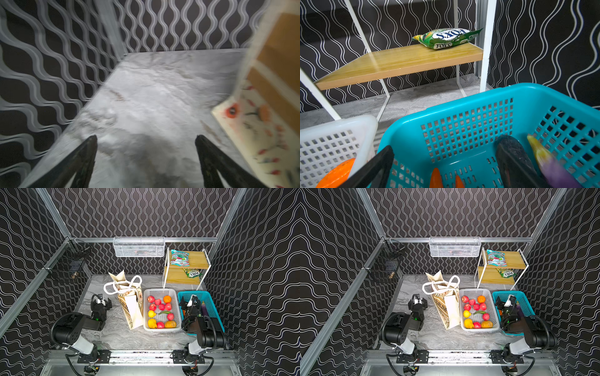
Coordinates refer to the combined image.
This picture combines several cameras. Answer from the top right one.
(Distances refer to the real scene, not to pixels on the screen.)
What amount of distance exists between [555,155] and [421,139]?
0.203 metres

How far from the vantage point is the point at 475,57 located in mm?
177

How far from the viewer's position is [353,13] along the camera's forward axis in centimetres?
27.7

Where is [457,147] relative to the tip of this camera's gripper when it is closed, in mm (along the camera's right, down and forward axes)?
(24, 43, 92)

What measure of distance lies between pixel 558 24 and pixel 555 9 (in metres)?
0.027

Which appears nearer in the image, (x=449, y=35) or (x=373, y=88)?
(x=449, y=35)

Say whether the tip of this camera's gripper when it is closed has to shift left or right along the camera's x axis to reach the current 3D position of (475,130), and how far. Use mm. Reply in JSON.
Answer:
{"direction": "right", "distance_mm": 56}

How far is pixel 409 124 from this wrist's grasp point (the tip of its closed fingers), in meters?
0.079

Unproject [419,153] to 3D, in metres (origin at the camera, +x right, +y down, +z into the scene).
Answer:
(-0.041, 0.092, 0.167)

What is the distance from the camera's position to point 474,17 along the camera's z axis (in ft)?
1.378

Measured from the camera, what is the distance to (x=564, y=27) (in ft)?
0.608

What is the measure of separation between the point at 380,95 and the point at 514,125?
0.468 m

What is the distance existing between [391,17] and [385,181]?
0.444 m

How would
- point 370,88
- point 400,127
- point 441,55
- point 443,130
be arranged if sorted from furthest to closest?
point 370,88, point 441,55, point 443,130, point 400,127

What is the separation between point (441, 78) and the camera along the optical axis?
1.640 ft

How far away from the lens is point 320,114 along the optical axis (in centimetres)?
38.1

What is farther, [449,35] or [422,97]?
[422,97]

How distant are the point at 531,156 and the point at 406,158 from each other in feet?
0.643

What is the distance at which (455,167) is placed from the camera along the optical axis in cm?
18.7

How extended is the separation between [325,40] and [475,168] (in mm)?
580

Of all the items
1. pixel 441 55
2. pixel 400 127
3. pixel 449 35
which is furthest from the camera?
pixel 449 35

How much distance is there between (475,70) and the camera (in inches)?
20.02

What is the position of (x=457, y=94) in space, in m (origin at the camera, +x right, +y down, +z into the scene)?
(0.045, 0.011, 0.373)

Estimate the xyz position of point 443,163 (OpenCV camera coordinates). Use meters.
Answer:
(-0.001, 0.121, 0.190)

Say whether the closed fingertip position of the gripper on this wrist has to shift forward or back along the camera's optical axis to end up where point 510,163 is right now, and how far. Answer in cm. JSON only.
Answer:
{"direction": "back", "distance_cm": 1.7}

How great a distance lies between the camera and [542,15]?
0.215 meters
